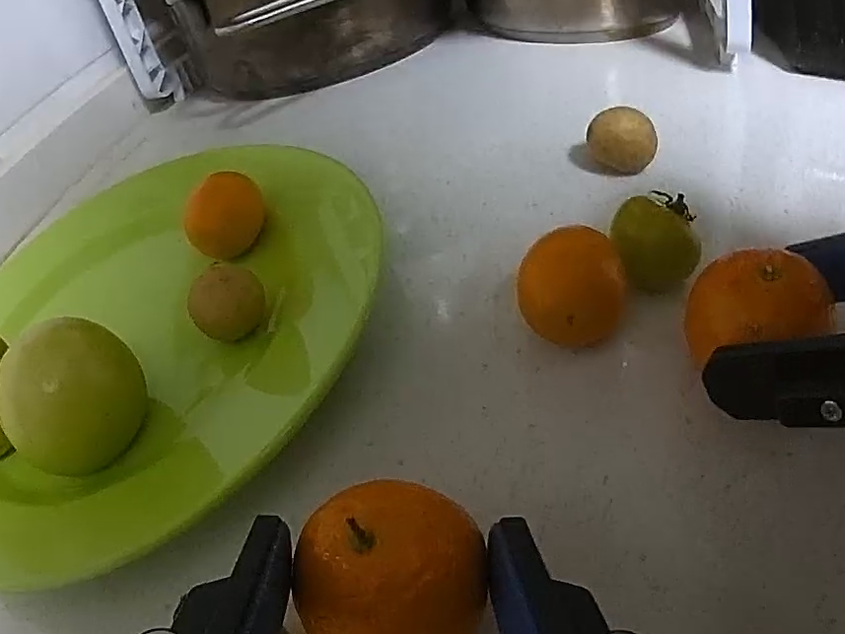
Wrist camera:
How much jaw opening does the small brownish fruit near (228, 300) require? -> Approx. 2.5 cm
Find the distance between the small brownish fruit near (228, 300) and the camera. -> Approx. 18.9 cm
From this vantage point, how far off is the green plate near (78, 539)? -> Approx. 14.9 cm
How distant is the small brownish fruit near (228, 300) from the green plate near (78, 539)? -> Approx. 8.8 cm
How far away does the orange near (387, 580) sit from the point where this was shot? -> Approx. 10.3 cm
